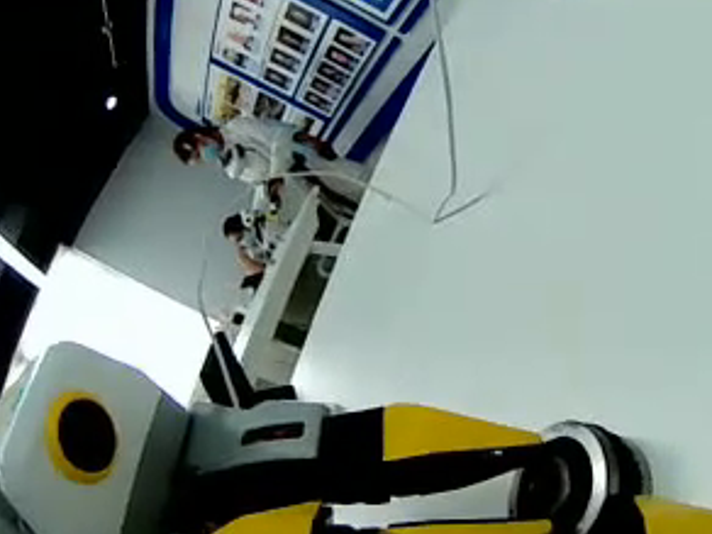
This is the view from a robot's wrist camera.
Q: Identify the one closer to the camera: the spot at <227, 3> or the spot at <310, 262>.
A: spot at <310, 262>
Q: does the spot at <410, 45> sit further than 5 m away from the lens
A: nope
Q: So how far away from us is the spot at <566, 91> in this picture? I need it in metres.
A: 0.28
Q: Need to know if the spot at <423, 498> is further from the camera than the spot at <447, 242>.
A: nope
Q: What distance separates the spot at <132, 188> from the camera? I need it in metres.
A: 4.33
